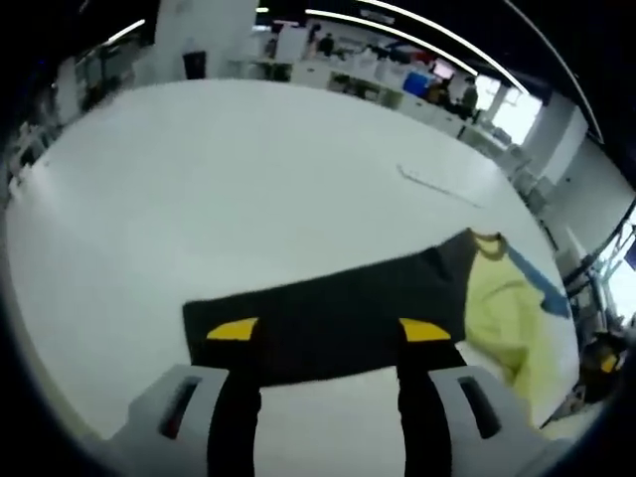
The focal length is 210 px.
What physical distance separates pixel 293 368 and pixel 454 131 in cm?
259.5

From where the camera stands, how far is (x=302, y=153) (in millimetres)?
383

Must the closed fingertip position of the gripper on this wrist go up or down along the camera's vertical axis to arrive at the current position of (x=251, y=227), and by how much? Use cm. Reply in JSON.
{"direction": "up", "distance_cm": 5.8}

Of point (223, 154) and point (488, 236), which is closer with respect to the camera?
point (223, 154)

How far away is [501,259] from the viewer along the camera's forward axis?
1.068 ft

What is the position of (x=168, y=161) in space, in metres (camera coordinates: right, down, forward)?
(-0.292, -0.132, 0.292)

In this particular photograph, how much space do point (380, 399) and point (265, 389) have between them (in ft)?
0.35

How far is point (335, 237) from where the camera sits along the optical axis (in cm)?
26.9

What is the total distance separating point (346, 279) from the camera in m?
0.23

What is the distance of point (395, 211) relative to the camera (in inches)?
13.12

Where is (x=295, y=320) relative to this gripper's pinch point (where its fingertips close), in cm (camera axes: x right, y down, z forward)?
(-2.7, 3.2, 6.2)

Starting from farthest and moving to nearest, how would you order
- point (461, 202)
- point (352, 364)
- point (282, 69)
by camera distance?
point (282, 69) > point (461, 202) > point (352, 364)

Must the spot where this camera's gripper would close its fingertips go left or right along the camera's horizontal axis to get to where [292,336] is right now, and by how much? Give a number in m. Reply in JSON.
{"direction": "left", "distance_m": 0.029}

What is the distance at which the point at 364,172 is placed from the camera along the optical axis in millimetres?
386

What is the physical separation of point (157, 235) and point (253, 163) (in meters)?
0.20

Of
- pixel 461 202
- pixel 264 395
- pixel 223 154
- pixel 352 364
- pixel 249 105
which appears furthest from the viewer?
pixel 249 105

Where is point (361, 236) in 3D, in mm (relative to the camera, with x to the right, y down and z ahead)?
(46, 4, 280)

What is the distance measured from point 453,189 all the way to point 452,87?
219.31 inches

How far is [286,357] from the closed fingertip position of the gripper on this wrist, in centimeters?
7.8

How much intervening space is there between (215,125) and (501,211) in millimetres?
826

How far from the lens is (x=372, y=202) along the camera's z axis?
1.090 ft

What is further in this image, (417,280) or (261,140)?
(261,140)

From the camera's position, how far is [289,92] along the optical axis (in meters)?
0.67

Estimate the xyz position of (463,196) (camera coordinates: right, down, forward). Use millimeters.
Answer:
(345, -92, 448)

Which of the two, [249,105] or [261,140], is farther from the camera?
[249,105]

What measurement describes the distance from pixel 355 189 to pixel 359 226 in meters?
0.08

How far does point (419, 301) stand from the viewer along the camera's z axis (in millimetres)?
230
